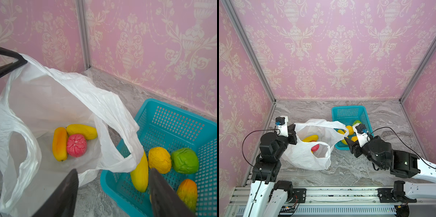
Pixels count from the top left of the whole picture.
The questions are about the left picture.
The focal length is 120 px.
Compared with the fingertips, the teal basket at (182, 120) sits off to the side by 26.5 centimeters right.
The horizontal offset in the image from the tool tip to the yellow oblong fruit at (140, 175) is 8.1 centimeters right.
